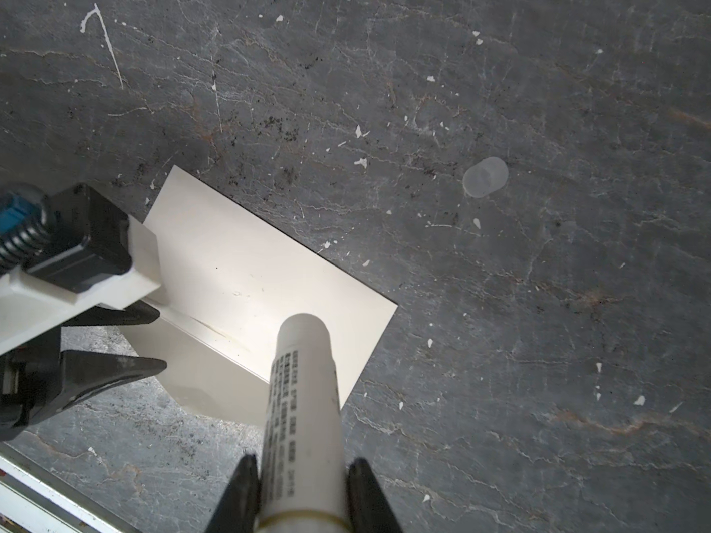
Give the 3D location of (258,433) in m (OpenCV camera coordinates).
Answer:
(-0.084, 0.134, 0.274)

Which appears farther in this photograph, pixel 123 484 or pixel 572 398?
pixel 572 398

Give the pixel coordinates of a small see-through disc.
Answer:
(485,176)

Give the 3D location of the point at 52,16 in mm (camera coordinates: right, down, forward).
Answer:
(-252, -197, 255)

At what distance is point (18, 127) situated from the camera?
24.7 centimetres

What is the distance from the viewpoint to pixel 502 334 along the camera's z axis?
31.4 centimetres

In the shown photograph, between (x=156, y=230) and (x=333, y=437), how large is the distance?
0.245 metres

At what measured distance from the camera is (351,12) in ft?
0.981

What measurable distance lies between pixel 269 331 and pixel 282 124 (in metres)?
0.165

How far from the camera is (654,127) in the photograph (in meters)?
0.344

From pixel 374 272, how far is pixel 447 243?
69 mm

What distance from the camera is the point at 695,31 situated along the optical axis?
353 mm

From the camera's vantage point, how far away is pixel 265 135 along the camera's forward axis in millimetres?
282

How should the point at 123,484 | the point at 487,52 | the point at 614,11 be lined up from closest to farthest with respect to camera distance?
the point at 123,484 → the point at 487,52 → the point at 614,11

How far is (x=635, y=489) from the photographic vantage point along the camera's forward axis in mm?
332

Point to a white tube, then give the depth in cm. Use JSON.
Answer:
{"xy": [302, 395], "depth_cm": 10.1}

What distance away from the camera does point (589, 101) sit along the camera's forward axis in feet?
1.096

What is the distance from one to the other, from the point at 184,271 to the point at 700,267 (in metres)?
0.452

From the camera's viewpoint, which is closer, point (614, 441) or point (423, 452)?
point (423, 452)
